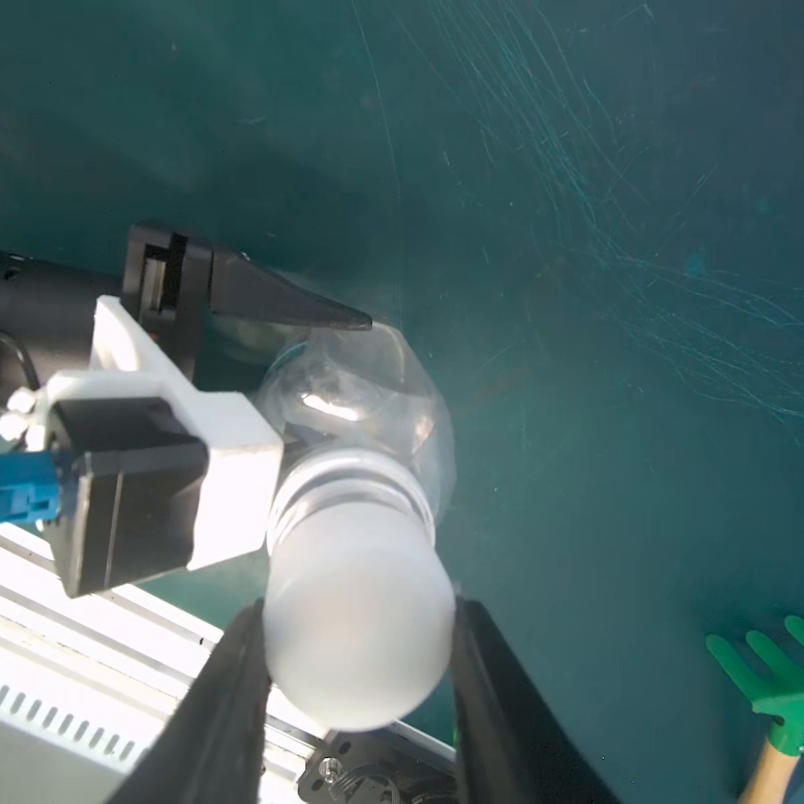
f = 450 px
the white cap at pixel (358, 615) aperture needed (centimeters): 3.7
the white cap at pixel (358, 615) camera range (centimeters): 8.7
